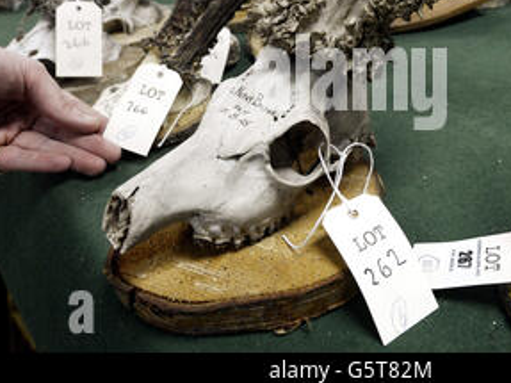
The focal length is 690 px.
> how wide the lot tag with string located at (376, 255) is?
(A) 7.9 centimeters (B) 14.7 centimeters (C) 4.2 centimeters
C
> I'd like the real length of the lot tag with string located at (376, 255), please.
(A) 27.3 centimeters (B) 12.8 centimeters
B
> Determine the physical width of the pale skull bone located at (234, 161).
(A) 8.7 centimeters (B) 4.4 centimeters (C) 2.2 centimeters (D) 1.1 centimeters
A
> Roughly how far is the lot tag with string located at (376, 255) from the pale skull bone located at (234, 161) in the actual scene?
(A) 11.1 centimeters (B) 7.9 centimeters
A
